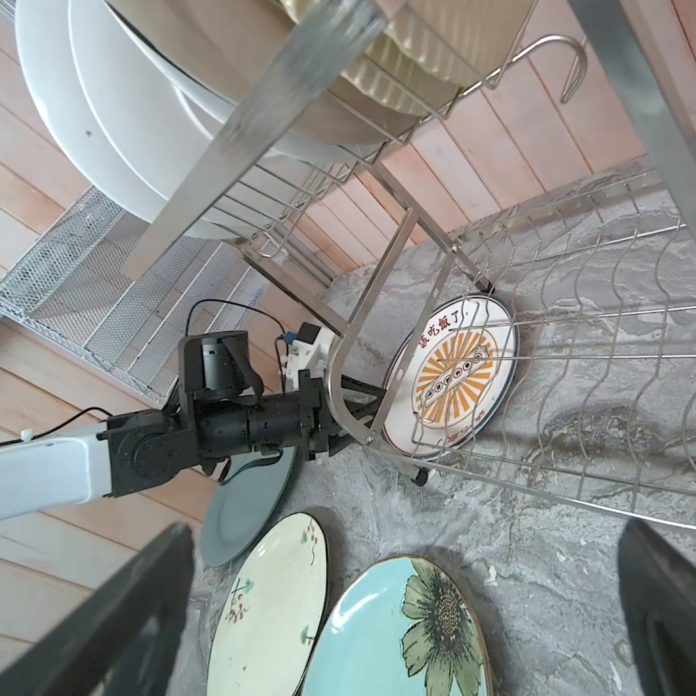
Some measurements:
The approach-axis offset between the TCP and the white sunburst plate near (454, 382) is 35.9 centimeters.
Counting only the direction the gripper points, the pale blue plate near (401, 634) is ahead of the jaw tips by 14.8 centimeters.
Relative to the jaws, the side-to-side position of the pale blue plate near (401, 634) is 0.7 centimeters left.
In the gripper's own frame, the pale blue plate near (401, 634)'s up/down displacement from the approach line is 31.0 centimeters down.
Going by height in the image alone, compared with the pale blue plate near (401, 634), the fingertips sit higher.
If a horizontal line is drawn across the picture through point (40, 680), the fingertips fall above it.
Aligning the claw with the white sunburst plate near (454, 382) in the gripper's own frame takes 4.9 centimeters right and 22.7 centimeters down.
